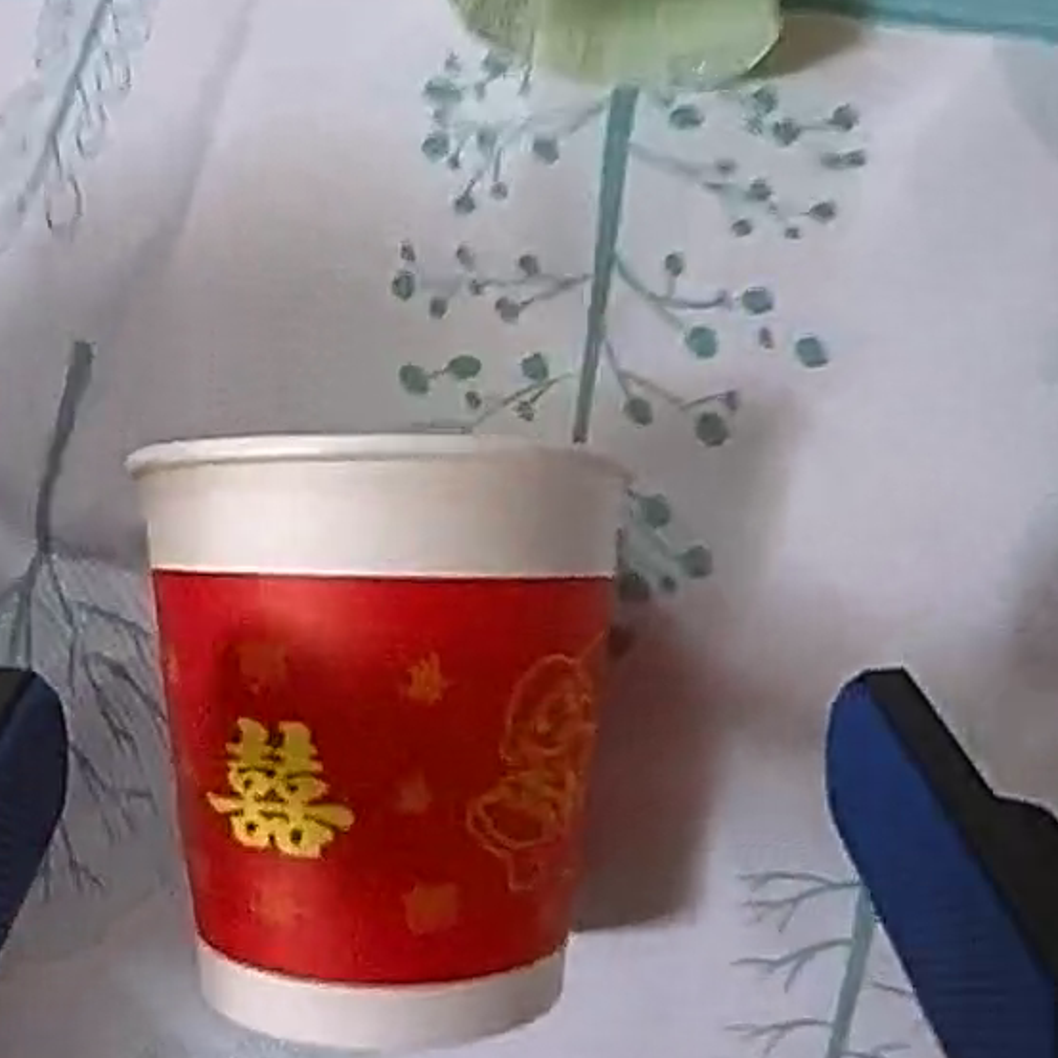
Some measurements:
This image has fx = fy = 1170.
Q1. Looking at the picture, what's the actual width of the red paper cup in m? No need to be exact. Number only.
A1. 0.05

